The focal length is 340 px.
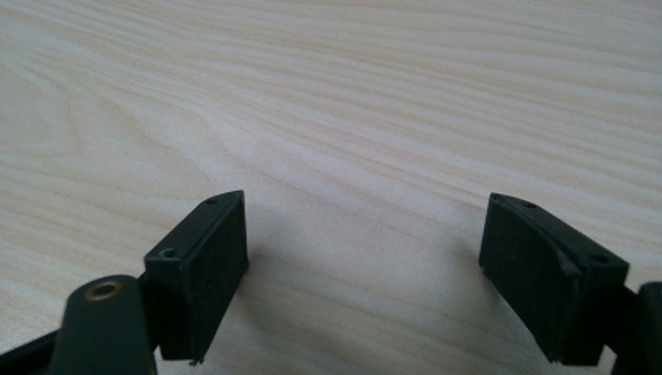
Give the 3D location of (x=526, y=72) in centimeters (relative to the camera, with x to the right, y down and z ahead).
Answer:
(8.5, -5.0, 14.6)

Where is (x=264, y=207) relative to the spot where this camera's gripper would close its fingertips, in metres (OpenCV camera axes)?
(-0.031, 0.000, 0.001)

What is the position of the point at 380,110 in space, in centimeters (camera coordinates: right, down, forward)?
(2.0, -3.1, 13.5)

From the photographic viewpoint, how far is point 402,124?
13.2cm

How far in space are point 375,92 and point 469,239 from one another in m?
0.069

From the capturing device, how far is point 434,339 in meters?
0.092

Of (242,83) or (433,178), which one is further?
(242,83)

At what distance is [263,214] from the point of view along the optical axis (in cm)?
11.2

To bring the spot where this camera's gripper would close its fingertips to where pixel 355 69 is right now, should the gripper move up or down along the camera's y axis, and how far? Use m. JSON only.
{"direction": "up", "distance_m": 0.058}

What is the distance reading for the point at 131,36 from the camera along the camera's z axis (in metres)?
0.159

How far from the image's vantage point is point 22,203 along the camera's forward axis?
0.114 m

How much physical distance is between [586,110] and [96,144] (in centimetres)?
19.2

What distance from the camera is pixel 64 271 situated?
0.102 meters

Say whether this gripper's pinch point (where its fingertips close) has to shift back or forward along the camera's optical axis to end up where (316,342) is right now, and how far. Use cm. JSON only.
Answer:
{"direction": "back", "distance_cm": 2.0}

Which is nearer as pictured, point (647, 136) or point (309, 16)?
point (647, 136)

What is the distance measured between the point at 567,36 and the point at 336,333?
0.169m

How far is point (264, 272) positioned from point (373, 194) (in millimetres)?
44

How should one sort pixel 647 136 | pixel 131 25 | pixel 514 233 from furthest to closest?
pixel 131 25 > pixel 647 136 > pixel 514 233

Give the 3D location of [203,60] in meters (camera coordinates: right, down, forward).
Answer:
(-0.056, -0.056, 0.150)

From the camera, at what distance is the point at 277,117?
0.437 ft

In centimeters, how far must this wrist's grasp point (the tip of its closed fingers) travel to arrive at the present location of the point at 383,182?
1.4

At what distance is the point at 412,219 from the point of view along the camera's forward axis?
0.364 ft

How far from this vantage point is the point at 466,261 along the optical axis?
104 millimetres

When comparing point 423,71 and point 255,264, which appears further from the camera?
point 423,71

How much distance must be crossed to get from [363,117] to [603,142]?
9.1 cm

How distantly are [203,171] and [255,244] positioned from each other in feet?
0.115

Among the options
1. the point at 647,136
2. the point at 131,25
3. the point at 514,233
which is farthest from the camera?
the point at 131,25
